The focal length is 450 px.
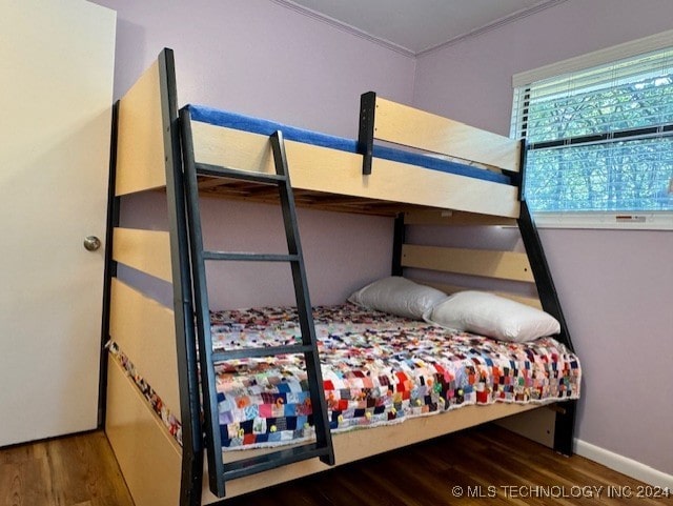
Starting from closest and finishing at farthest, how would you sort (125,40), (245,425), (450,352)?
(245,425) → (450,352) → (125,40)

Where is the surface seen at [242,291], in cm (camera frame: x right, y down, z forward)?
(-57, 24, 272)

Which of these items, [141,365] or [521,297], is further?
[521,297]

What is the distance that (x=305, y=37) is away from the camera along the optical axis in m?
2.87

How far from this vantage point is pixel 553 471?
213 cm

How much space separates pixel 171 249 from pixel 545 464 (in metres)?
2.04

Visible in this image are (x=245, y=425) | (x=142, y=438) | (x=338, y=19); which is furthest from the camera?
(x=338, y=19)

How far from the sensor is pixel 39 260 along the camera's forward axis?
6.75 ft

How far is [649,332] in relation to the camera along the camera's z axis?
6.88 ft

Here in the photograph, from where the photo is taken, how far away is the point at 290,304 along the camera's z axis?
9.49ft

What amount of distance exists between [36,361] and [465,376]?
1911mm

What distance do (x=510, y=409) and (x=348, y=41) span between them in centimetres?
248

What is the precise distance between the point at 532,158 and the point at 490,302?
945mm

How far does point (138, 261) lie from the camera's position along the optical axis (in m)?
1.66

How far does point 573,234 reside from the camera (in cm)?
238

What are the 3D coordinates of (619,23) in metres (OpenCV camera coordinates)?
(1.42, -1.15, 2.25)

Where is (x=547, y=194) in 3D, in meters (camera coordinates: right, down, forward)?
(1.19, -0.33, 2.54)

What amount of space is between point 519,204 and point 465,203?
495 millimetres

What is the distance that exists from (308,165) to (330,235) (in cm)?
143

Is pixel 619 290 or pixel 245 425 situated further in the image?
pixel 619 290

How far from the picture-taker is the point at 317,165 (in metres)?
1.66

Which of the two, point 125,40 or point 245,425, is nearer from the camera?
point 245,425

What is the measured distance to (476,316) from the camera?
2.24m
